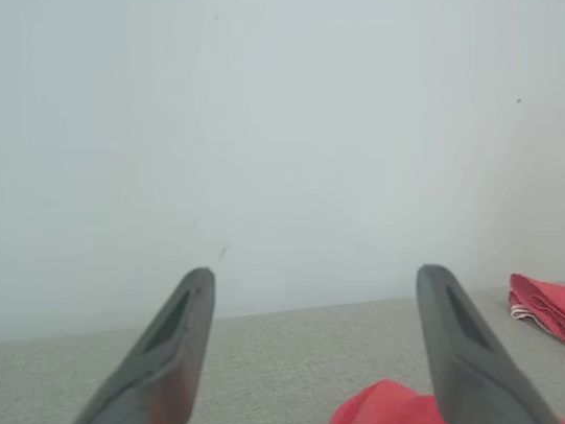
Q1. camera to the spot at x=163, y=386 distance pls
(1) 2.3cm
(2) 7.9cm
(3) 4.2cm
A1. 2

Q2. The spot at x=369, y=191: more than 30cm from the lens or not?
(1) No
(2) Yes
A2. 2

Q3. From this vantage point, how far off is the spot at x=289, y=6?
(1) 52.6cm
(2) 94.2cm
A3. 1

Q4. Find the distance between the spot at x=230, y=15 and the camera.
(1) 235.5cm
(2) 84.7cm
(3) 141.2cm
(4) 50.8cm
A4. 4

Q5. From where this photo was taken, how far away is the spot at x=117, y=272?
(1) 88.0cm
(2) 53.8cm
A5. 2

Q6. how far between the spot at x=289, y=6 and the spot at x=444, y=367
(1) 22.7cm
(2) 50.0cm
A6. 2

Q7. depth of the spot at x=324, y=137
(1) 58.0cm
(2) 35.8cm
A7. 1

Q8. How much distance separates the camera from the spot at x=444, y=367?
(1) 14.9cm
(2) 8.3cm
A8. 2

